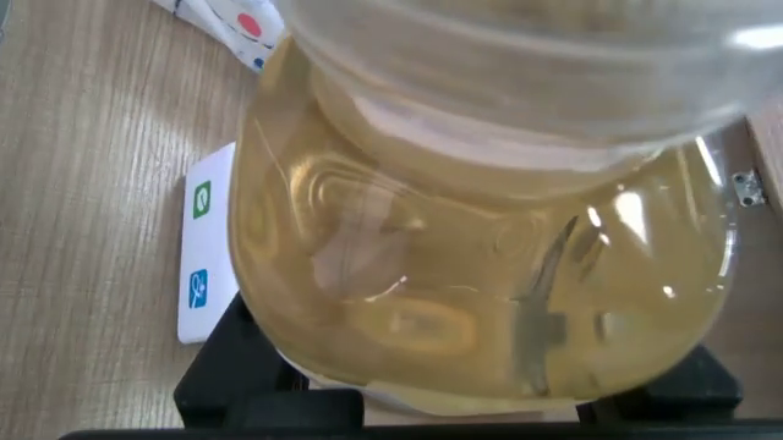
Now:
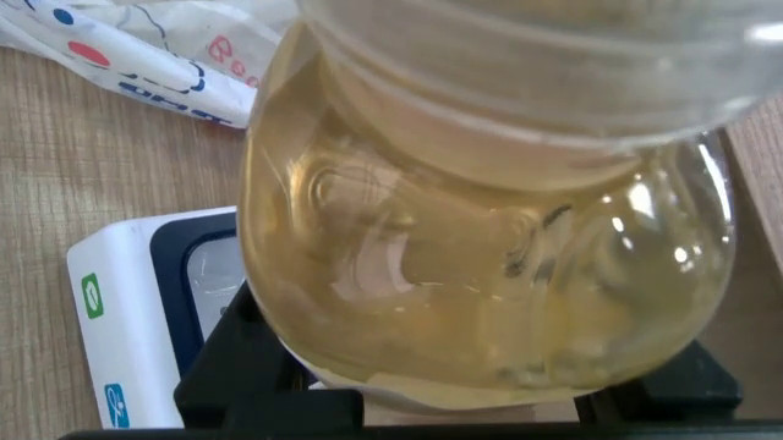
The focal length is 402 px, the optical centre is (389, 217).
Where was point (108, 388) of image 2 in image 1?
[194, 275]
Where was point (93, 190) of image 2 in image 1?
[215, 134]
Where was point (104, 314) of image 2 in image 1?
[208, 214]
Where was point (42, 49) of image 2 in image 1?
[214, 23]
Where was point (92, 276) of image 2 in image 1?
[206, 183]
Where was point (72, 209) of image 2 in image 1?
[197, 143]
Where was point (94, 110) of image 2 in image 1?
[230, 80]
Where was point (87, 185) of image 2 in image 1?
[212, 130]
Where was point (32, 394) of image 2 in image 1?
[137, 268]
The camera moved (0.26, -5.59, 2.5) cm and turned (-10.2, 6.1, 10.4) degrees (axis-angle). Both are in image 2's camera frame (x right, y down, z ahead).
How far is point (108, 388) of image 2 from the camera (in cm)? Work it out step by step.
Match in image 1: (194, 275)
Lens distortion: small
Without the rotation = (194, 275) rotated by (10.2, -6.1, -10.4) degrees = (150, 244)
Disparity in y = 244 - 388 = -144 px
Pixels from centre = 244 - 217 = 27 px
Depth = (focal length * move down - pixels from centre * move ahead) / disparity = (402 * (-5.59) - 27 * 2.5) / (-144) = (-2247.18 - 67.5) / (-144) = -2314.68 / (-144) = 16.1 cm
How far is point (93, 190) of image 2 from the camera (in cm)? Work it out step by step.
Match in image 1: (215, 134)
Lens distortion: small
Without the rotation = (215, 134) rotated by (10.2, -6.1, -10.4) degrees = (131, 90)
Disparity in y = 90 - 190 = -100 px
Pixels from centre = 90 - 217 = -127 px
Depth = (focal length * move down - pixels from centre * move ahead) / disparity = (402 * (-5.59) - (-127) * 2.5) / (-100) = (-2247.18 - (-317.5)) / (-100) = -1929.68 / (-100) = 19.3 cm
